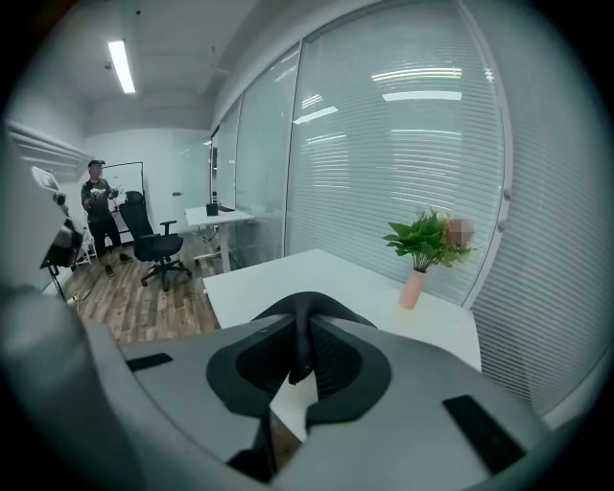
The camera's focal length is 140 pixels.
Compute the depth of the spot at 416,289 in camera coordinates. Answer in a sentence.
Answer: The spot at 416,289 appears at a camera distance of 0.375 metres.
ok so the spot at 269,219 and the spot at 307,112, which one is further away from the camera in this shot
Answer in a sentence.
Answer: Of the two, the spot at 269,219 and the spot at 307,112, the farther is the spot at 269,219.
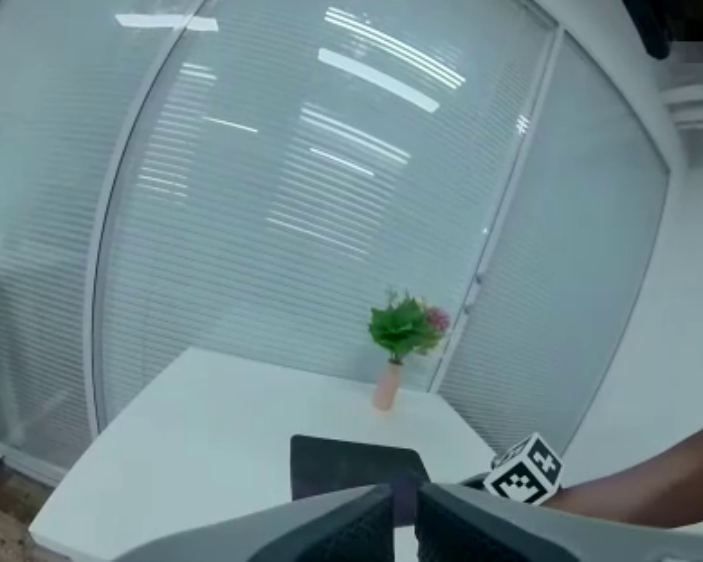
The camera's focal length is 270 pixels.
Compute the depth of the spot at 208,265 in camera coordinates. Answer in a sentence.
Answer: The spot at 208,265 appears at a camera distance of 0.739 metres.
